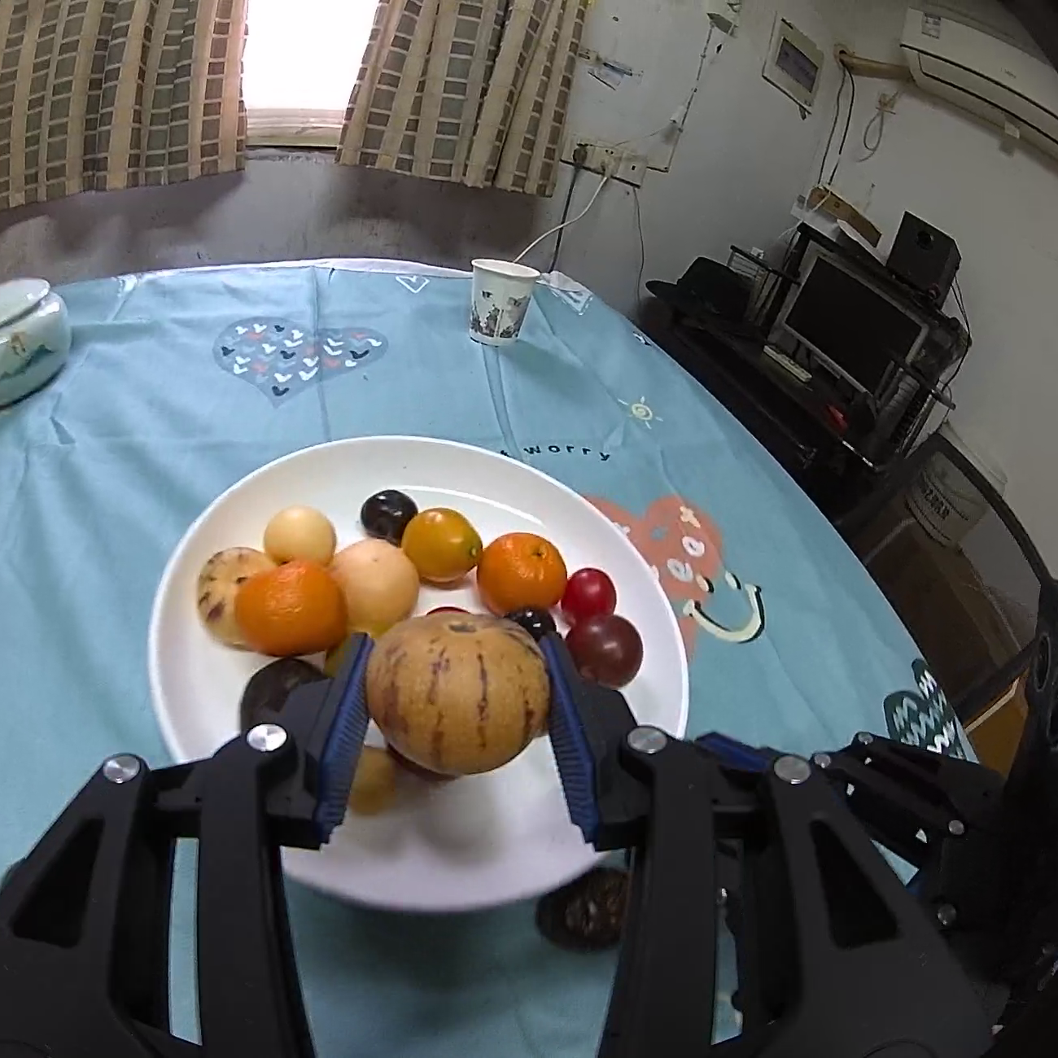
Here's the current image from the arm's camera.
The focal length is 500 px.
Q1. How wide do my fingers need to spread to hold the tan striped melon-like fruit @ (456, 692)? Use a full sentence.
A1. The width across the tan striped melon-like fruit @ (456, 692) works out to 3.8 centimetres.

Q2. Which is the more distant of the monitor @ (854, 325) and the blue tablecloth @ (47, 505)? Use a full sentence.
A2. Depth comparison of the monitor @ (854, 325) and the blue tablecloth @ (47, 505): the farther is the monitor.

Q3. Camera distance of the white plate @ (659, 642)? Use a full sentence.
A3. Relative to the camera, the white plate @ (659, 642) sits at a depth of 24.2 centimetres.

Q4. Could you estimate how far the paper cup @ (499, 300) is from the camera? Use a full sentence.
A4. In this image, the depth of the paper cup @ (499, 300) is roughly 47.4 centimetres.

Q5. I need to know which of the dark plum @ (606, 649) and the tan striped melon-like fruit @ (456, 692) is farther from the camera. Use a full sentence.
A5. When the dark plum @ (606, 649) and the tan striped melon-like fruit @ (456, 692) are compared by camera distance, the farther is the dark plum.

